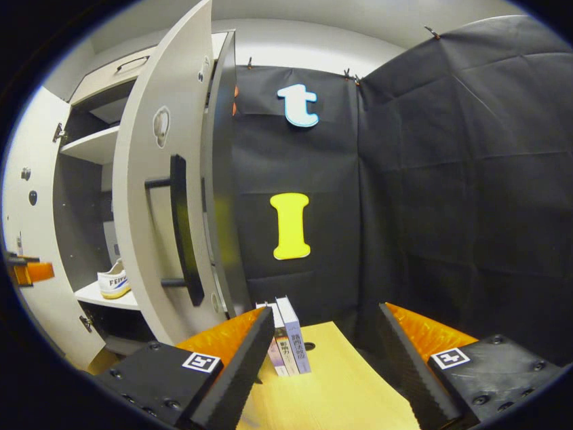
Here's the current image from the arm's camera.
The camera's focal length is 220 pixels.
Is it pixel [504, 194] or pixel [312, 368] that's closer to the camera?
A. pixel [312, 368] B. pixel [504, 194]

B.

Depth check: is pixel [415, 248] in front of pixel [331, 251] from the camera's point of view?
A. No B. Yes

B.

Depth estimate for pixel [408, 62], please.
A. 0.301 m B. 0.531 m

B.

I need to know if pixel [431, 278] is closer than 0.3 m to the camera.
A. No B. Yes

A.

